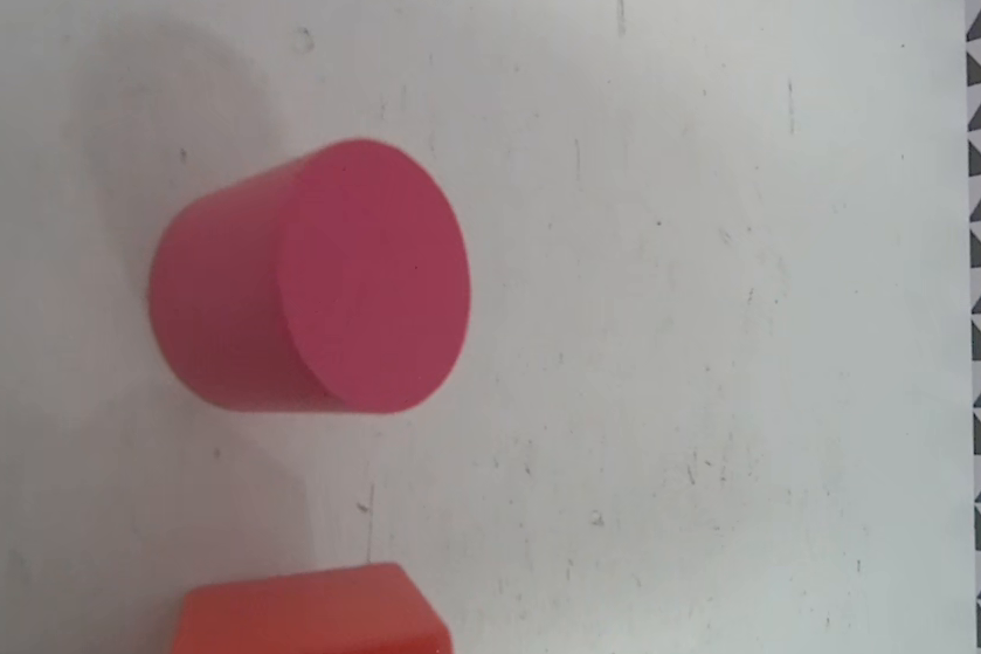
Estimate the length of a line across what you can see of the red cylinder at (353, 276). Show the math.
Actual size ≈ 4.0 cm
Edge pixels: (150, 276), (468, 276)
Size in the image = 468 - 150 = 318 px
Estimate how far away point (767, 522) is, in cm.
22.7
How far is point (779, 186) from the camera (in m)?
0.24
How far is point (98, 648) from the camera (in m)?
0.10
